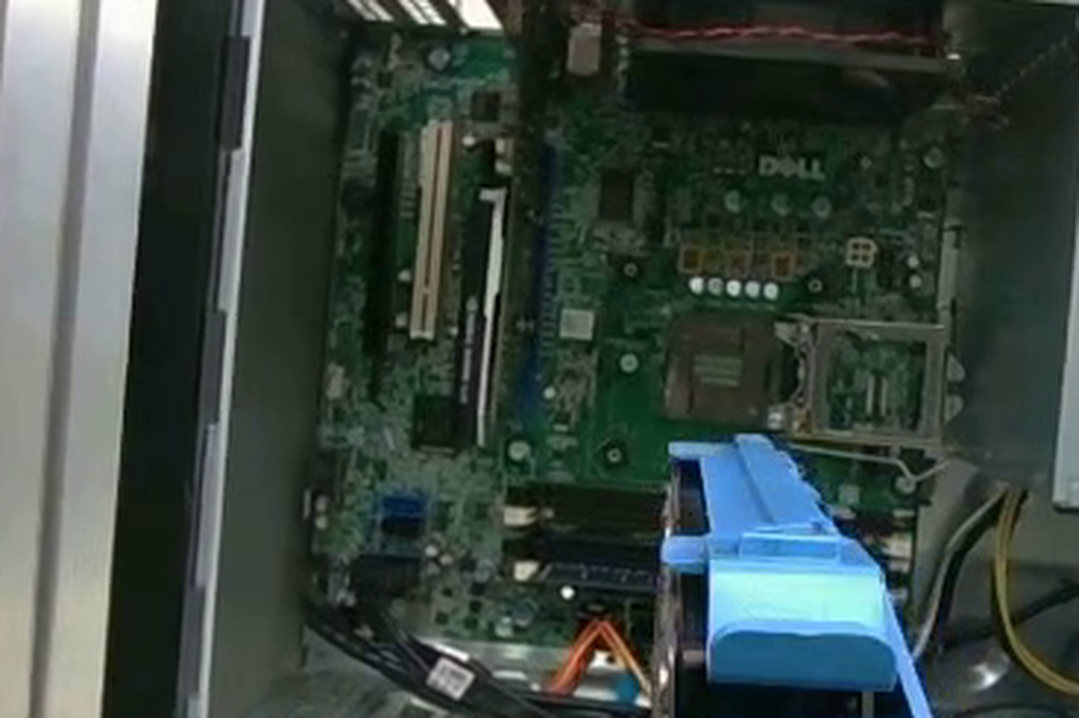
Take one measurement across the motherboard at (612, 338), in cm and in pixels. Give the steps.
Real size ≈ 24.5 cm
Edges: (333, 313), (949, 370)
Apparent size = sqrt((949 - 333)^2 + (370 - 313)^2) = 619 px
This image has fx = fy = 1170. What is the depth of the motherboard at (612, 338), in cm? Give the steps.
Depth = focal length * real size / apparent size = 1170 * 24.5 / 619 = 46.3 cm
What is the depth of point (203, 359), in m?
0.317
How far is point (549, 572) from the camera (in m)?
0.452
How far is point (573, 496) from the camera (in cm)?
46.3
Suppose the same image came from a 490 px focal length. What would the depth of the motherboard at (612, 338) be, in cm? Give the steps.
Depth = focal length * real size / apparent size = 490 * 24.5 / 619 = 19.4 cm
